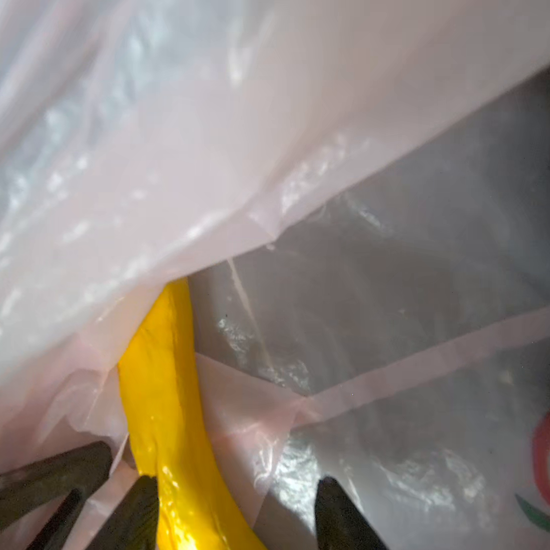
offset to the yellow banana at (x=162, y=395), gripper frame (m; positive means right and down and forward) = (-0.026, -0.003, 0.034)
